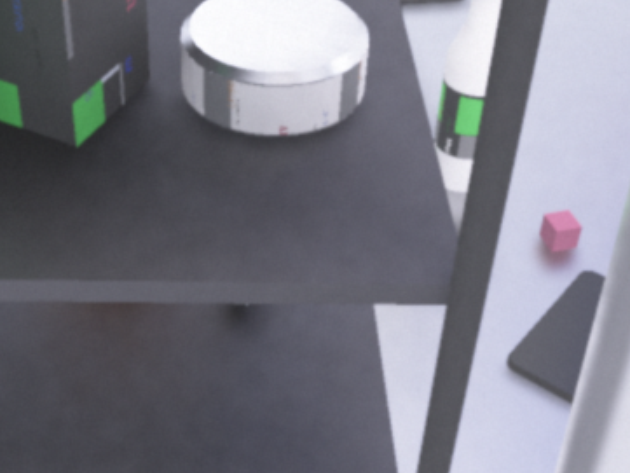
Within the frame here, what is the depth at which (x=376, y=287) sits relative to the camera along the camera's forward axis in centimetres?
41.6

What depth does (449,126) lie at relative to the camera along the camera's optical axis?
1058 mm

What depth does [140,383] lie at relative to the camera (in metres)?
0.622

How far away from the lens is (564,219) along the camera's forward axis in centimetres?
103.7

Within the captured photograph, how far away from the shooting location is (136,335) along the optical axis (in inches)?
25.55

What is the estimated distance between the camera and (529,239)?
1051mm

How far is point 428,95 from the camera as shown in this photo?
122.7 centimetres

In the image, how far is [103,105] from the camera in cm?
47.7

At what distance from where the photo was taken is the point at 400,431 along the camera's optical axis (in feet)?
2.855

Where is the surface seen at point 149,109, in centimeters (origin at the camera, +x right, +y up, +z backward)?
(-7.6, 5.9, -49.2)
